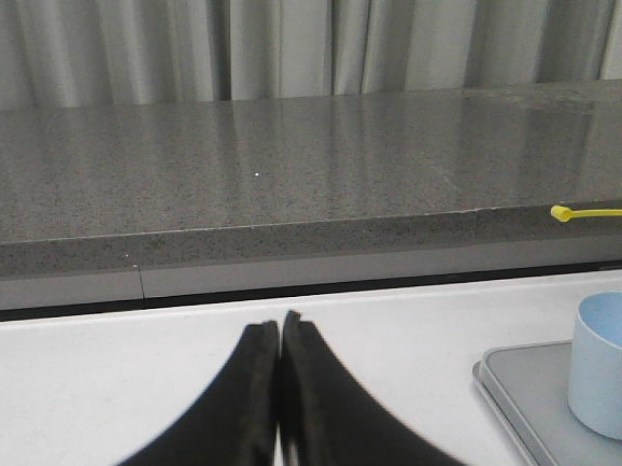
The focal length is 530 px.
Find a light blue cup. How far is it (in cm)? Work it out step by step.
Location: (596, 344)
Endpoints: (595, 295), (595, 429)
Span in the image = 429 - 295 = 134 px
True span: about 9.2 cm
Distance from the camera = focal length * true span / span in the image = 530 * 9.2 / 134 = 36.4 cm
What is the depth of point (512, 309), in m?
0.567
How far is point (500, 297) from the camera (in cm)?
58.8
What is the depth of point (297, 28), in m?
1.069
